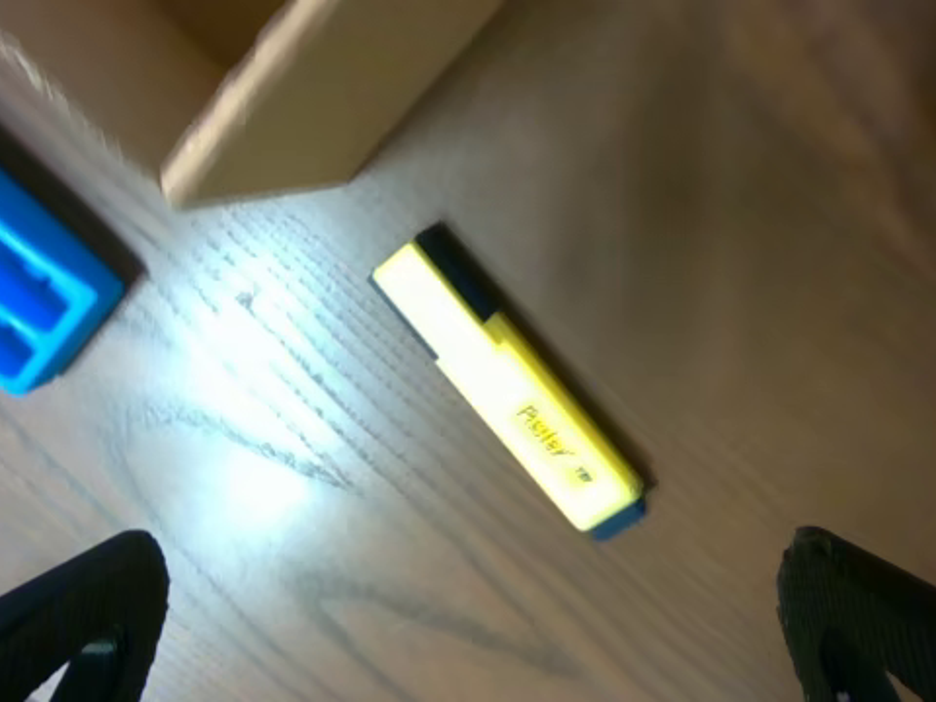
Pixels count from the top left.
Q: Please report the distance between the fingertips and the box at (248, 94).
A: 7.9 cm.
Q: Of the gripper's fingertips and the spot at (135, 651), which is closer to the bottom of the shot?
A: The spot at (135, 651).
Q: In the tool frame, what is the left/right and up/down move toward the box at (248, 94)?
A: 3.2 cm to the left and 6.7 cm up.
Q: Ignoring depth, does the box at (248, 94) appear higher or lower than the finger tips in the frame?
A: Higher.
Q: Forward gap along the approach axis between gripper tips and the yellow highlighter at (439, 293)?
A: 10.7 cm.
